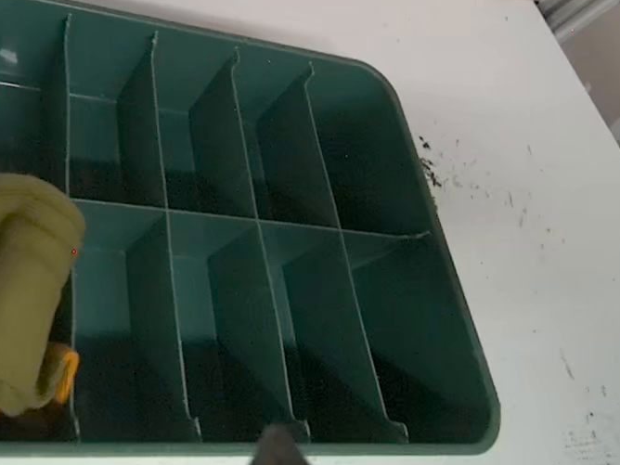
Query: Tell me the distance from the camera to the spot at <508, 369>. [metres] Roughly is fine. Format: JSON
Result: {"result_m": 0.57}
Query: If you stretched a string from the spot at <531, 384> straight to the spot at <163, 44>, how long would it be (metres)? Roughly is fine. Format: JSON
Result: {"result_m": 0.37}
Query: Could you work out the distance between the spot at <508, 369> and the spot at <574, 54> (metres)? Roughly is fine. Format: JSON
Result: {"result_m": 0.47}
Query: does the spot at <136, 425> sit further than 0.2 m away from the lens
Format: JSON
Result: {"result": true}
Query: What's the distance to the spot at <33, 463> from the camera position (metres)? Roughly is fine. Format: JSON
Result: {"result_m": 0.33}
